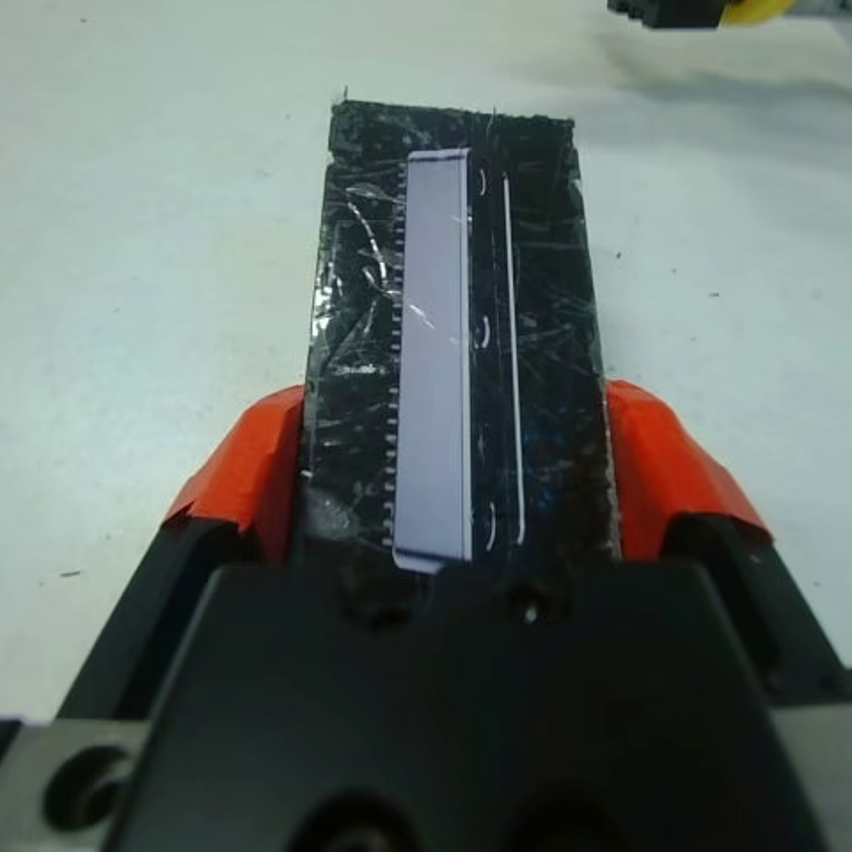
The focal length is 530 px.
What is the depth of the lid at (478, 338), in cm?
11.5
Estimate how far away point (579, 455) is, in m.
0.107
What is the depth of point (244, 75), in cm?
19.2
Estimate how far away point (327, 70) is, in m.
0.202
